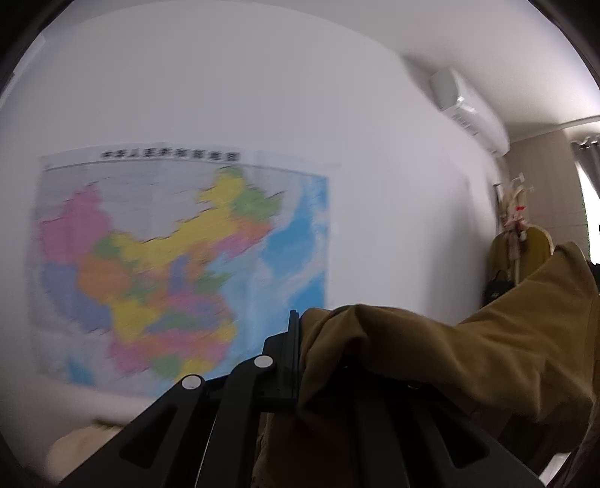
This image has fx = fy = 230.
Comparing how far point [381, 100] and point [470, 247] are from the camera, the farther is point [470, 247].
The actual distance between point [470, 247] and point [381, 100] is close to 82.4 centimeters.
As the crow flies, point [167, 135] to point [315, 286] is 58.0 centimeters.
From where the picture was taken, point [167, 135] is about 47.9 centimeters away.
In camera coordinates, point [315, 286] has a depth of 60.7 centimeters.
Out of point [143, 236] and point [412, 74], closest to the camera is point [143, 236].
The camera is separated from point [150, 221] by 48.5 centimeters.
